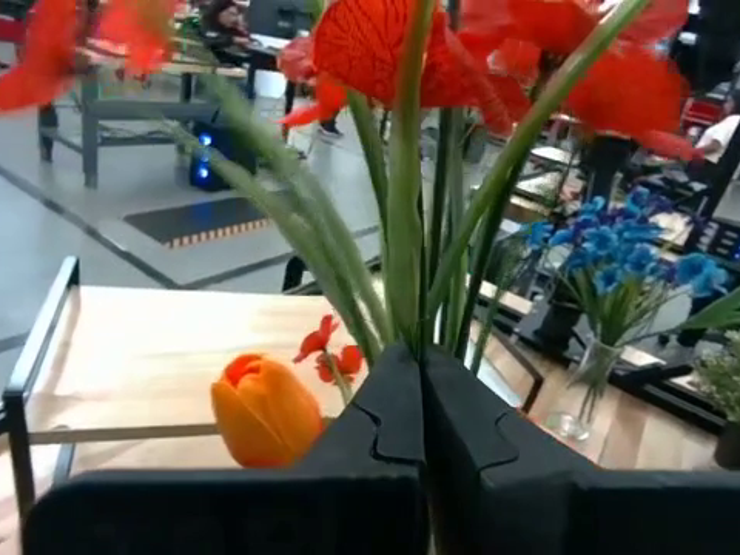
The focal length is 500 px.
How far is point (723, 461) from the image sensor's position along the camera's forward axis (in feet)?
2.24

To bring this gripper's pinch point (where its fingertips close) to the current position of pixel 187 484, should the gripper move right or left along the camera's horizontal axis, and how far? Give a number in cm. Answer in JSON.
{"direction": "left", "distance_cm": 2.4}

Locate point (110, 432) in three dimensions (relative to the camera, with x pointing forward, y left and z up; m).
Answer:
(0.343, 0.179, -0.107)

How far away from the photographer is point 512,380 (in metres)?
0.49

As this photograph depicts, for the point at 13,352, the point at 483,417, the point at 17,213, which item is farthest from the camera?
the point at 17,213

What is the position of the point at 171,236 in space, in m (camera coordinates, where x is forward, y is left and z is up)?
(3.002, 1.188, 0.245)

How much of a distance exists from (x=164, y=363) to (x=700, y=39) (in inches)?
25.72

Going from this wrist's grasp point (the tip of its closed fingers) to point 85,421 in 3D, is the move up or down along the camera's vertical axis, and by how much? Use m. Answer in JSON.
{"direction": "down", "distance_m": 0.079}

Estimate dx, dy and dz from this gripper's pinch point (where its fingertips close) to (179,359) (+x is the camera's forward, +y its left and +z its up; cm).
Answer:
(31.5, 17.3, -5.0)

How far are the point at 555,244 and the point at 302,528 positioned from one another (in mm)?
612

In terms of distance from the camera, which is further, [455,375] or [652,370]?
[652,370]

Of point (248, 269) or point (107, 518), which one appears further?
point (248, 269)

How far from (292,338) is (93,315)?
7.10 inches

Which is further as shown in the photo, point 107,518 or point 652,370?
point 652,370

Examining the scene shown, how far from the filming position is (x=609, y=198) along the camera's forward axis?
85.0 cm

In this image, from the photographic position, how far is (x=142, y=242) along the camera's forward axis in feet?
9.31

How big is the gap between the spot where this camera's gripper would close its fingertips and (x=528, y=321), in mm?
846

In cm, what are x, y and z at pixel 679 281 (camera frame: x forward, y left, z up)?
(51.1, -32.1, -0.4)

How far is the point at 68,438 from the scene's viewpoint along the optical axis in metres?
0.33

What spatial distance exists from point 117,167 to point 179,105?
2.411ft

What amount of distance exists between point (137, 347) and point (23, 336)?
6.257ft

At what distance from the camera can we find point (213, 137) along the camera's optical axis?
3.67m

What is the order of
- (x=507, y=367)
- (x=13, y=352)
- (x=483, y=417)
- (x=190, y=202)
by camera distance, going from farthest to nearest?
1. (x=190, y=202)
2. (x=13, y=352)
3. (x=507, y=367)
4. (x=483, y=417)

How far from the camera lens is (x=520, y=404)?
18.47 inches

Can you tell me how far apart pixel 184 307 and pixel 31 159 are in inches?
153.81

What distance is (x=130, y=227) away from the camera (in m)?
2.98

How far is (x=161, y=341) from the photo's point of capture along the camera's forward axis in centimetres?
44.1
